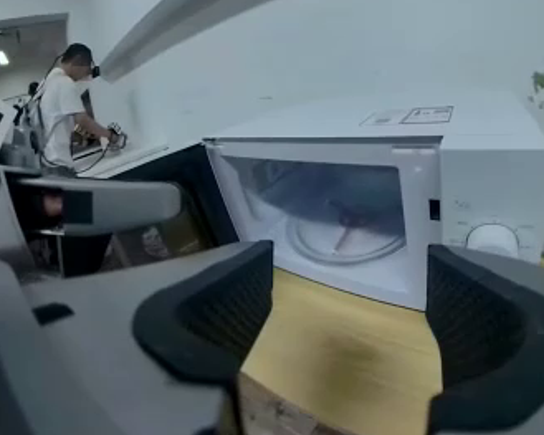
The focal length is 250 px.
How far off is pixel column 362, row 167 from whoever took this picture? 538 mm.
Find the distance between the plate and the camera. 415 mm.
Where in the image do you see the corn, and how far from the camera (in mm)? Not found.
